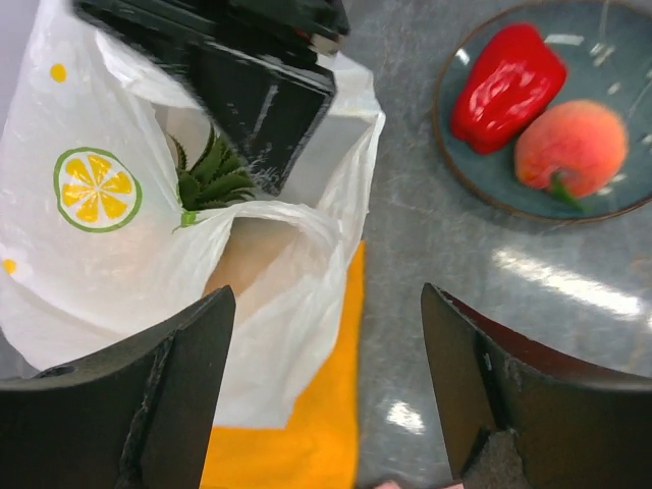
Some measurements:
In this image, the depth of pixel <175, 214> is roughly 309 mm.
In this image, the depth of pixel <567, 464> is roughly 61 mm.
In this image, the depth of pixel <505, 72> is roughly 304 mm.
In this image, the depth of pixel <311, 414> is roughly 346 mm.
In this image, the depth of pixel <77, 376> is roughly 69 mm.
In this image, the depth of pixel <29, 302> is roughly 304 mm.
